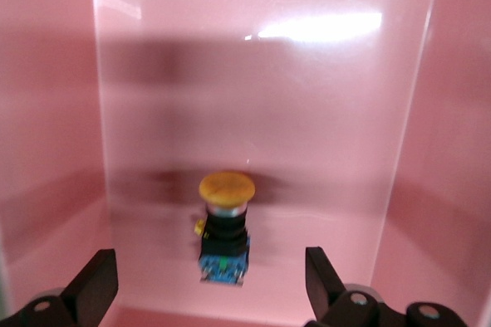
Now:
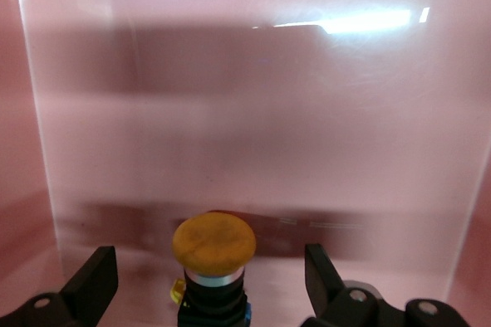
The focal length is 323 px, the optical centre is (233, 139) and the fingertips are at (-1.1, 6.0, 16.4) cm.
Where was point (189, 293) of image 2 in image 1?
[209, 224]
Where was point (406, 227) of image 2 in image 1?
[354, 182]
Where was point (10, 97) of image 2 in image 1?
[82, 89]
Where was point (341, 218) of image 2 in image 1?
[312, 176]
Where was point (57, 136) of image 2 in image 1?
[114, 119]
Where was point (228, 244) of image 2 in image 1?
[237, 188]
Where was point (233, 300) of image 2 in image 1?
[239, 228]
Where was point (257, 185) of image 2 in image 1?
[255, 152]
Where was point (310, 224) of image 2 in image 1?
[291, 180]
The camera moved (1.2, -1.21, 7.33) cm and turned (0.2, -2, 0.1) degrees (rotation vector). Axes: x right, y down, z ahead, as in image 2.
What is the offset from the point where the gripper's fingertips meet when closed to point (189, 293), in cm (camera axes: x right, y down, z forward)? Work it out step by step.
Same point in image 1: (209, 224)
Lens distortion: small
With the camera's turn undone = (209, 224) rotated by (-0.2, 2, -0.1) degrees = (220, 225)
Disparity in y = 225 - 293 = -68 px
Pixels from centre = 225 - 139 = 86 px
Depth = (focal length * move down - pixels from centre * move ahead) / disparity = (323 * (-1.21) - 86 * 7.33) / (-68) = (-390.83 - 630.38) / (-68) = -1021.21 / (-68) = 15.0 cm
Right of the camera = (x - centre x) * depth / focal length = (189 - 233) * 15.0 / 323 = -2.0 cm
Down from the camera = (y - centre y) * depth / focal length = (293 - 139) * 15.0 / 323 = 7.2 cm
Offset = (right, down, depth) - fingertips = (-2.0, 7.2, 15.0) - (-1.1, 6.0, 16.4) = (-0.9, 1.2, -1.4) cm
If I closed now, would that point be between the fingertips? maybe
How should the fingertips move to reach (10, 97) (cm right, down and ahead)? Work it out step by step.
Same point in image 1: (82, 89)
Lens distortion: small
With the camera's turn undone = (82, 89) rotated by (-0.2, 2, -0.1) degrees = (96, 91)
Disparity in x = 96 - 10 = 86 px
Pixels from centre = 96 - 233 = -137 px
Depth = (focal length * move right - pixels from centre * move ahead) / disparity = (323 * 1.2 - (-137) * 7.33) / 86 = (387.6 - (-1004.21)) / 86 = 1391.81 / 86 = 16.2 cm
Right of the camera = (x - centre x) * depth / focal length = (10 - 233) * 16.2 / 323 = -11.2 cm
Down from the camera = (y - centre y) * depth / focal length = (97 - 139) * 16.2 / 323 = -2.1 cm
Offset = (right, down, depth) - fingertips = (-11.2, -2.1, 16.2) - (-1.1, 6.0, 16.4) = (-10.1, -8.1, -0.2) cm
If I closed now, would that point be between the fingertips? no
